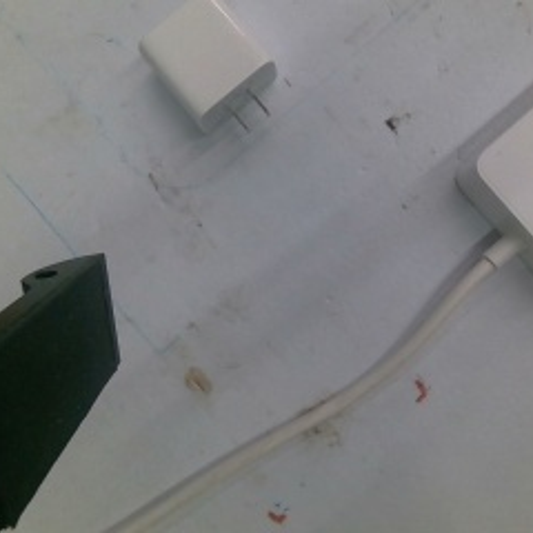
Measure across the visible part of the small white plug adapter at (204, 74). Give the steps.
Real span ~ 4.4 cm
Edges: (176, 97), (249, 39)
Span in pixels = sqrt((249 - 176)**2 + (97 - 39)**2) = 93 px
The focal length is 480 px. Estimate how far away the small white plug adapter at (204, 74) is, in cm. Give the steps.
Distance = focal length * real span / span in pixels = 480 * 4.4 / 93 = 22.7 cm
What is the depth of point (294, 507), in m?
0.243
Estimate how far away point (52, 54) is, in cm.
25.5
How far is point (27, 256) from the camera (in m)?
0.252
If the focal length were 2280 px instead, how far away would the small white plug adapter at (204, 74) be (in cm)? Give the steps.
Distance = focal length * real span / span in pixels = 2280 * 4.4 / 93 = 107.9 cm
